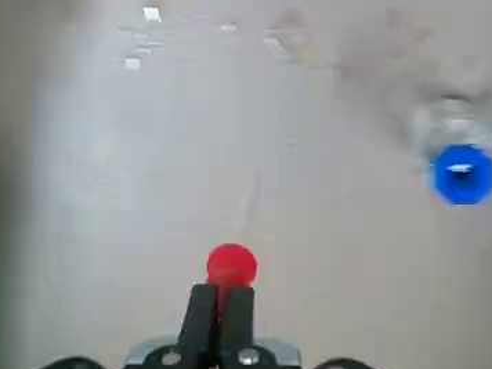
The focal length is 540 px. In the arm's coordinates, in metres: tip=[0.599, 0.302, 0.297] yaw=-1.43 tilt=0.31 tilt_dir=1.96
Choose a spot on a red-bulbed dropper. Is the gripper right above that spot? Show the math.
Red-bulbed dropper: pixel (232, 264)
Spot straight below the gripper: (354, 124)
Gap right in the image ≈ -0.003 m
Gap up in the image ≈ 0.007 m, ignoring height (the point only appears below the landing spot because of the viewpoint)
Image right, in the arm's axes = (cos(yaw), sin(yaw)) = (cos(-1.43), sin(-1.43)) = (0.140, -0.990)
Image up, in the arm's axes = (-sin(yaw), cos(yaw)) = (0.990, 0.140)
Move = gap right · image right + gap up · image up = -0.003 · (0.140, -0.990) + 0.007 · (0.990, 0.140) = (0.007, 0.004) m
Goal = tip + move = (0.599, 0.302) + (0.007, 0.004) = (0.606, 0.306) m
Distance to move = √(0.007² + 0.004²) = 0.008 m
Lined up (within 0.02 m)? 0.008 < 0.02, so yes
